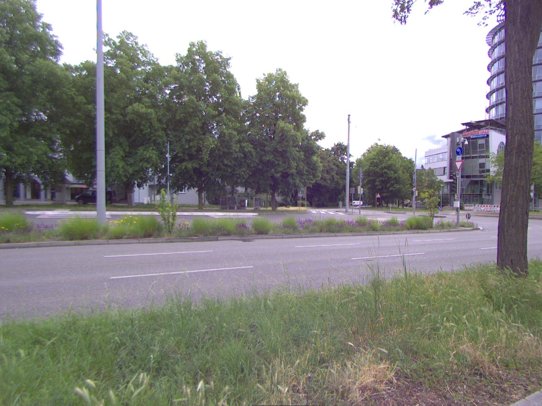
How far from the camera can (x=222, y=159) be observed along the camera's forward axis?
3137 centimetres

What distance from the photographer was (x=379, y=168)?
2369 inches

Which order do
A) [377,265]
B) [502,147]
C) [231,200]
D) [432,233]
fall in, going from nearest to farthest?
[502,147]
[377,265]
[432,233]
[231,200]

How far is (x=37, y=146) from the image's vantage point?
83.2 ft

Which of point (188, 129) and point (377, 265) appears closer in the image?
point (377, 265)

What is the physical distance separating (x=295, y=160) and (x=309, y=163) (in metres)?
3.59

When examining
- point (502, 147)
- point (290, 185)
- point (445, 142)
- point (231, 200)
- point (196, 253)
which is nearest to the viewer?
point (502, 147)

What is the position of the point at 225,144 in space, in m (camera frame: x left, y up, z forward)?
(4.25, 5.27, 31.54)

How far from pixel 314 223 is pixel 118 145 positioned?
66.8 feet

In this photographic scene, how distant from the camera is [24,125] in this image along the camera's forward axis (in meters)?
26.7

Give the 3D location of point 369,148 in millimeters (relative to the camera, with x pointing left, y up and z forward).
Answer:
(-21988, 11673, 73524)

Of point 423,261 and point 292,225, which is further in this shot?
point 292,225

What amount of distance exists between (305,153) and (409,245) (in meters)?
23.6

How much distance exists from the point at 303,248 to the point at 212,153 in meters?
22.7

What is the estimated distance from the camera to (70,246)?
1097cm

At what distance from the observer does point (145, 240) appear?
41.9 feet

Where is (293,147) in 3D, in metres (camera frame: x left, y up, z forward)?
(-2.36, 5.45, 33.87)

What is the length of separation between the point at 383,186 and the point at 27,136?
170 ft

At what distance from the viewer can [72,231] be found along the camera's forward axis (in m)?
12.3

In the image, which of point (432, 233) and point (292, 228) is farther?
point (432, 233)

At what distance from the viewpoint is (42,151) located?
26.7 meters

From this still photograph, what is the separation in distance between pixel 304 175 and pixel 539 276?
3278 cm

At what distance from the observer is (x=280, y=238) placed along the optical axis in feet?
45.4
